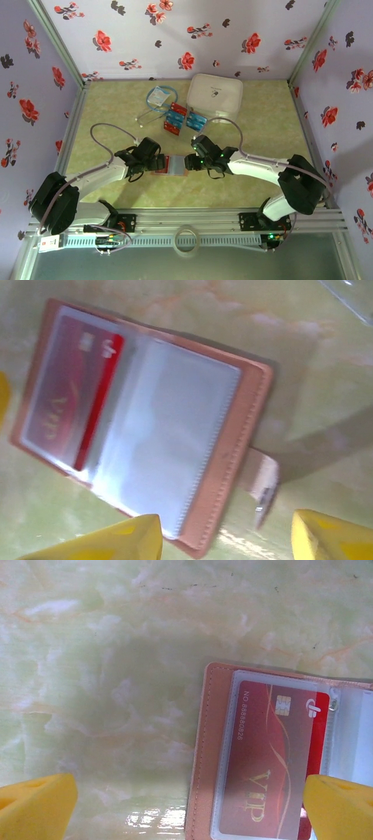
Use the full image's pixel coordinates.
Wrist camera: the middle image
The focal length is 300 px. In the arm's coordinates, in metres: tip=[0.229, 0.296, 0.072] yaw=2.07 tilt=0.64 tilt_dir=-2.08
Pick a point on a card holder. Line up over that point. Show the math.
Card holder: at (164, 431)
Spot straight below the gripper: (269, 492)
Offset right in the image ≈ -0.054 m
Offset up in the image ≈ 0.032 m
Image right, in the arm's axes = (cos(yaw), sin(yaw)) = (cos(2.07), sin(2.07)) = (-0.479, 0.878)
Image up, in the arm's axes = (-sin(yaw), cos(yaw)) = (-0.878, -0.479)
Move = offset right × image right + offset up × image up = -0.054 × (-0.479, 0.878) + 0.032 × (-0.878, -0.479) = (-0.002, -0.063) m
New position = tip + move = (0.229, 0.296) + (-0.002, -0.063) = (0.227, 0.233) m
Length of the move = √((-0.002)² + (-0.063)²) = 0.063 m
Lined up already (within 0.02 m)? 0.063 ≥ 0.02, so no
